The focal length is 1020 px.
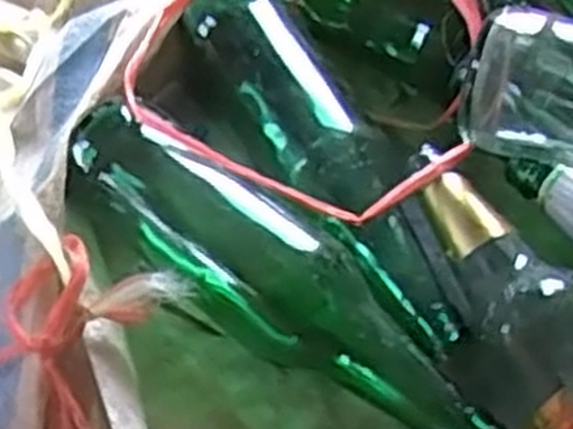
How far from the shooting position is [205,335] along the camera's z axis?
20.87 inches

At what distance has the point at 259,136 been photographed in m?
0.593

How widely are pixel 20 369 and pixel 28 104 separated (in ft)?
0.583

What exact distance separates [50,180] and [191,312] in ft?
0.330

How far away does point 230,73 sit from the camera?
1.940ft

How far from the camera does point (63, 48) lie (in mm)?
617

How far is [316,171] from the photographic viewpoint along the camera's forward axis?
0.524 metres

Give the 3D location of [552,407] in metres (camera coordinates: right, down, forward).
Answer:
(0.116, 0.085, 0.446)

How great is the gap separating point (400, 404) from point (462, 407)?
0.107 feet

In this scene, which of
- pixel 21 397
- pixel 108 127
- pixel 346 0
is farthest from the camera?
pixel 346 0

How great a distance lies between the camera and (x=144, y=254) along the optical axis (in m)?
0.540

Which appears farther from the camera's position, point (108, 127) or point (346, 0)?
point (346, 0)

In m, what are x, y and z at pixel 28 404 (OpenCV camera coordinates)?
(-0.125, 0.092, 0.486)

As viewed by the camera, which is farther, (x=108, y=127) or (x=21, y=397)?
(x=108, y=127)

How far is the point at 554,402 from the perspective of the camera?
1.457 feet

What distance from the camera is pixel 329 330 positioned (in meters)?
0.509

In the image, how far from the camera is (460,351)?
48.8cm

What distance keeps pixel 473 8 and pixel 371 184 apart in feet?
0.439

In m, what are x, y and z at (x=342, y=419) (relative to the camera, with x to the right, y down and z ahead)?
(0.028, 0.101, 0.499)

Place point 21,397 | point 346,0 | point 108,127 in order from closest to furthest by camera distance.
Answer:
point 21,397 < point 108,127 < point 346,0

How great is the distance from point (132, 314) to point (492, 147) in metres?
0.198

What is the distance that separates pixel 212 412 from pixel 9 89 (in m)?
0.254
